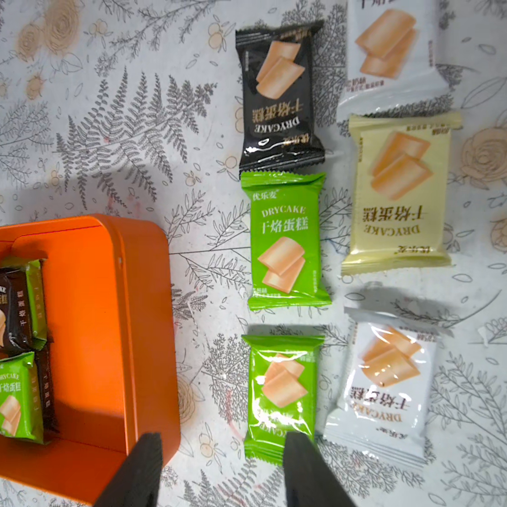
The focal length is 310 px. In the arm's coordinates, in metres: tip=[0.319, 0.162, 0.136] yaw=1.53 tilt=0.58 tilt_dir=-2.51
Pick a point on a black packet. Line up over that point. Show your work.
Black packet: at (282, 143)
Spot straight below the gripper: (287, 358)
Gap right in the picture ≈ -0.002 m
Gap up in the picture ≈ 0.123 m
Picture right, in the arm's axes = (cos(yaw), sin(yaw)) = (cos(1.53), sin(1.53)) = (0.041, 0.999)
Picture up, in the arm's axes = (-sin(yaw), cos(yaw)) = (-0.999, 0.041)
Move = gap right × picture right + gap up × picture up = -0.002 × (0.041, 0.999) + 0.123 × (-0.999, 0.041) = (-0.123, 0.003) m
Target = tip + move = (0.319, 0.162) + (-0.123, 0.003) = (0.196, 0.165) m
Distance to move = √((-0.123)² + 0.003²) = 0.123 m
Lined up already (within 0.02 m)? 0.123 ≥ 0.02, so no
